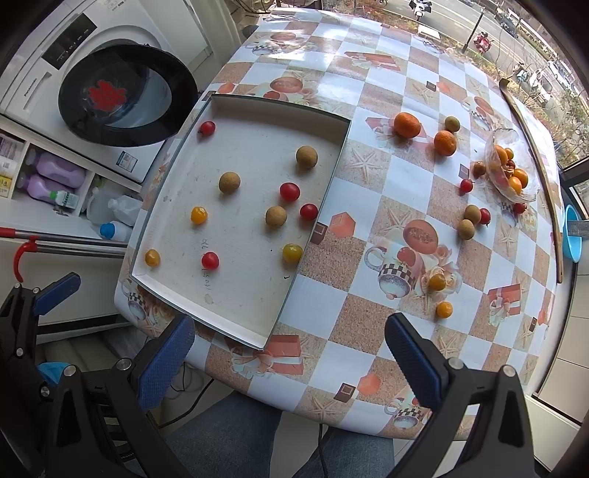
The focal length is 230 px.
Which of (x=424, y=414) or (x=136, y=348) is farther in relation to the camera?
(x=136, y=348)

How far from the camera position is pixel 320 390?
0.242 meters

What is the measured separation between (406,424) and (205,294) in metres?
0.339

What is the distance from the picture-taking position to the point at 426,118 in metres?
0.259

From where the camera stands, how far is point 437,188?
251 millimetres

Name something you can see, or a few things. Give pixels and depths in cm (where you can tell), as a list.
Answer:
- white tray [239, 327]: 25.9 cm
- glass bowl [510, 171]
- blue basin [574, 239]

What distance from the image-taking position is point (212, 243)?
27.3cm

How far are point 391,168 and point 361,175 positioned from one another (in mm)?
45

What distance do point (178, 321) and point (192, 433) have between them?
282mm

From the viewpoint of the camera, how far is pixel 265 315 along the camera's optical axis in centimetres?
26.1

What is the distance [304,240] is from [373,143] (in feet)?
0.539

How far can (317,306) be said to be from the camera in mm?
258

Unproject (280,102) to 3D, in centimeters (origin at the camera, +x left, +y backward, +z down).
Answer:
(1.1, -25.0, -19.5)

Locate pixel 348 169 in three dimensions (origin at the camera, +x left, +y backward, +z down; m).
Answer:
(-0.075, -0.267, -0.104)

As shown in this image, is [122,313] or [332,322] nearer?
[332,322]

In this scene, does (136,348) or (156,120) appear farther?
(136,348)

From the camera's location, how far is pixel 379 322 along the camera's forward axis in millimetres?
248

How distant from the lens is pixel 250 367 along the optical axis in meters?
0.255
